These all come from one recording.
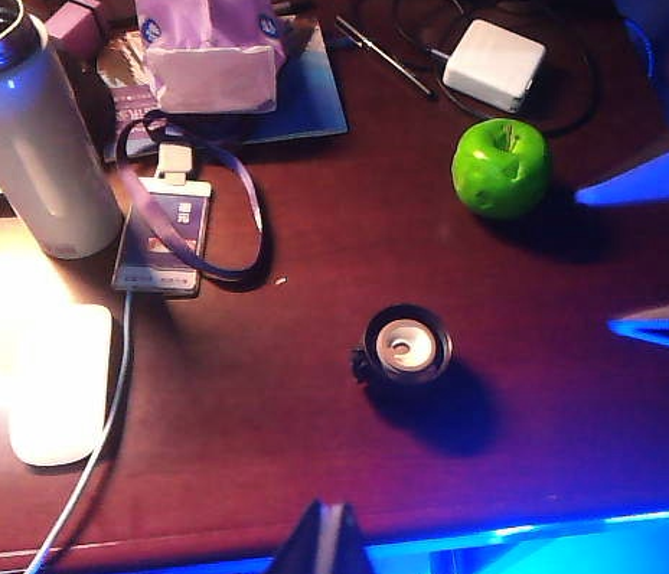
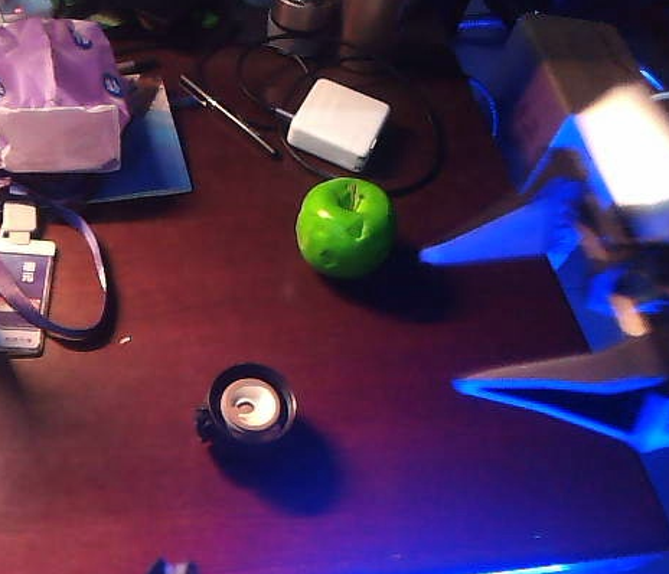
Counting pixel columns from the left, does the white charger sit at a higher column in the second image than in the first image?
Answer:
No.
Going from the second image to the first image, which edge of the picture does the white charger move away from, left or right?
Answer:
Left.
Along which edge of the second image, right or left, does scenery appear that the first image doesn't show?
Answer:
Right.
